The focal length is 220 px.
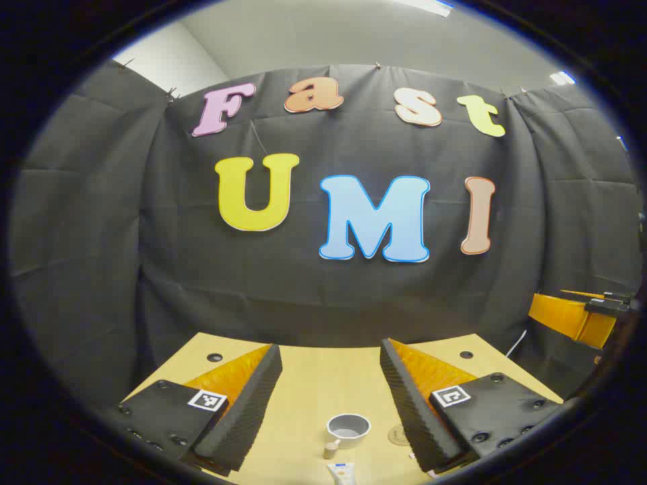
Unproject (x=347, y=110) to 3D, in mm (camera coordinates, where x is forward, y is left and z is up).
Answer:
(740, -97, 635)

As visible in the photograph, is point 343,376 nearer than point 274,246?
Yes

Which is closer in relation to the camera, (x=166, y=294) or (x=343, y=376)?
(x=343, y=376)

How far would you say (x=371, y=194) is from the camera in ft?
2.455

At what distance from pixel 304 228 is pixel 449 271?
1.951ft

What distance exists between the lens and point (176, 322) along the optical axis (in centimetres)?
75.9

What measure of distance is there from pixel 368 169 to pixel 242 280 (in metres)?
0.678

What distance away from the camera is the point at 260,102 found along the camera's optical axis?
2.537ft

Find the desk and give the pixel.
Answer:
(315,383)

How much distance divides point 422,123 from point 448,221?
482 millimetres

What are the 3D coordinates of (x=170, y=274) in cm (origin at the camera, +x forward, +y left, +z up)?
(77.4, 68.9, -16.1)

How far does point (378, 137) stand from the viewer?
28.97 inches

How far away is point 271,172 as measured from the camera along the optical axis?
0.773 meters

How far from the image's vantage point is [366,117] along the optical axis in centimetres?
73.6

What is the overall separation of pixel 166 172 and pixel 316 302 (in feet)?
3.249

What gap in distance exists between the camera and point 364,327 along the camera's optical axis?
2.448 feet

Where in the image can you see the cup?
[348, 427]

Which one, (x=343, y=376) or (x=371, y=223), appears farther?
(x=371, y=223)

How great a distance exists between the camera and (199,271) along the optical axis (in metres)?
0.776
